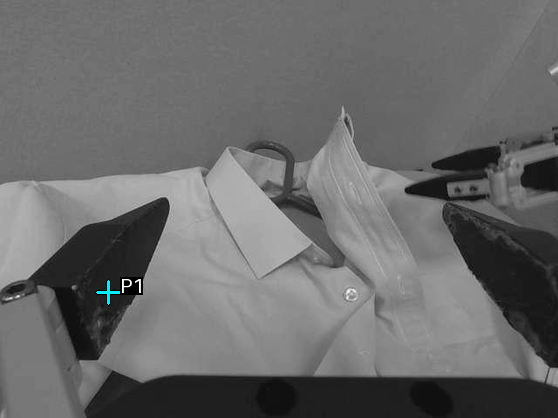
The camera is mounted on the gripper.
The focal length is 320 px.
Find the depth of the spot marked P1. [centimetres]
10.5 centimeters, roughly.
